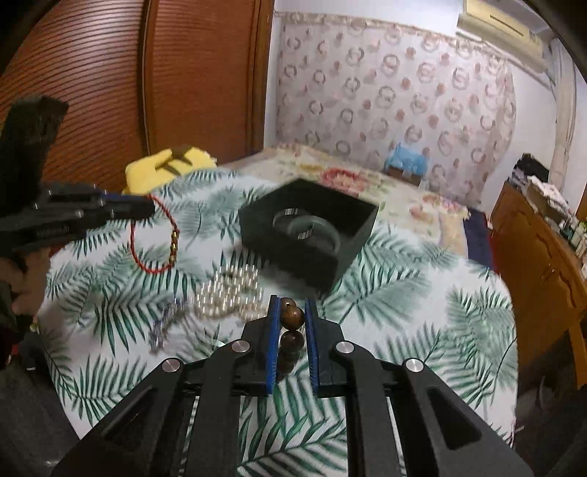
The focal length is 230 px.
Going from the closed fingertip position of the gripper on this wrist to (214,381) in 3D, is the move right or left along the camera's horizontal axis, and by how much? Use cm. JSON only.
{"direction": "left", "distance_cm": 2.6}

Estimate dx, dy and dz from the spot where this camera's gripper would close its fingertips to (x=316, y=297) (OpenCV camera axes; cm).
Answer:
(2.4, 1.6, 10.2)

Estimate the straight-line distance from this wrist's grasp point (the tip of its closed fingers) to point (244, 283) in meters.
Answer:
0.113

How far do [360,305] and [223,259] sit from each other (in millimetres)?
167

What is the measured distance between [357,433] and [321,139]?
7.554ft

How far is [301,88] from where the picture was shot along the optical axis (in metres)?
1.806

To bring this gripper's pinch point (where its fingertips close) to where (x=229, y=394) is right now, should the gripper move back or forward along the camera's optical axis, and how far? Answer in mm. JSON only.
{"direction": "back", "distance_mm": 73}

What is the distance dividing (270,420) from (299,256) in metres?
0.156

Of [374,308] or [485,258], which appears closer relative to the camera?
[374,308]

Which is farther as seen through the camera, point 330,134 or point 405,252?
point 330,134

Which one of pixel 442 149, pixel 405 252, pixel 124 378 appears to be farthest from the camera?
pixel 442 149

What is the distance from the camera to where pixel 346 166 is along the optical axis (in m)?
1.325

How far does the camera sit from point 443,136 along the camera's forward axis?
4.795 feet

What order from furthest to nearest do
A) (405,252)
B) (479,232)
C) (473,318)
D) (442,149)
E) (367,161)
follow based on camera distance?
(367,161) > (442,149) > (479,232) > (405,252) > (473,318)

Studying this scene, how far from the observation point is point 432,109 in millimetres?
1383

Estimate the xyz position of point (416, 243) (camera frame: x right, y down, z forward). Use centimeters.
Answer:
(18.7, -0.6, 30.6)

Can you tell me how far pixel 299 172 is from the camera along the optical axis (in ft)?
3.885

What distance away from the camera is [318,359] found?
76 millimetres

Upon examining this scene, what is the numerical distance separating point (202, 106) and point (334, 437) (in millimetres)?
1243

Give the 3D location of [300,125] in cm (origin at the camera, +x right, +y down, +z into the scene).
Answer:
(8.2, -123.1, 204.9)

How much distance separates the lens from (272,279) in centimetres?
24.8

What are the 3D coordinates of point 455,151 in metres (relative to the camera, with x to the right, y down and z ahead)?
(1.417, -0.837, 1.455)

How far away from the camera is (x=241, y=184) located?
16.46 inches

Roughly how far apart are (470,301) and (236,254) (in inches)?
12.50

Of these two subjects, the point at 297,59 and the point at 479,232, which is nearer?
the point at 479,232

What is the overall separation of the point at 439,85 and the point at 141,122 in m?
2.117

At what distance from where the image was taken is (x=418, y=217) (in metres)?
0.956
